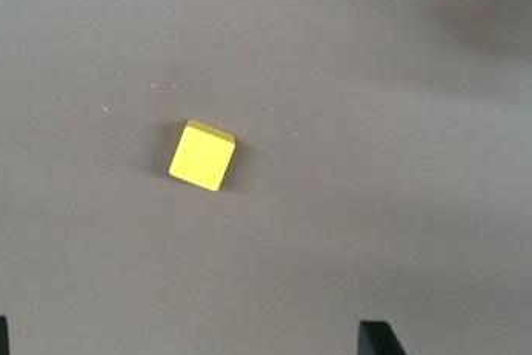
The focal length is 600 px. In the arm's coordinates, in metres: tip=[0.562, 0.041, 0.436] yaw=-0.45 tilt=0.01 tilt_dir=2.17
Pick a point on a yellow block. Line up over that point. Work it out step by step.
Yellow block: pixel (205, 148)
Where the gripper would land: (215, 136)
Offset right in the image ≈ -0.010 m
Offset up in the image ≈ -0.011 m
Image right, in the arm's axes = (cos(yaw), sin(yaw)) = (cos(-0.45), sin(-0.45)) = (0.900, -0.435)
Image up, in the arm's axes = (-sin(yaw), cos(yaw)) = (0.435, 0.900)
Move = offset right × image right + offset up × image up = -0.010 × (0.900, -0.435) + (-0.011) × (0.435, 0.900) = (-0.014, -0.006) m
Target = tip + move = (0.562, 0.041) + (-0.014, -0.006) = (0.548, 0.035) m
Length of the move = √((-0.014)² + (-0.006)²) = 0.015 m
Already lined up (within 0.02 m)? 0.015 < 0.02, so yes
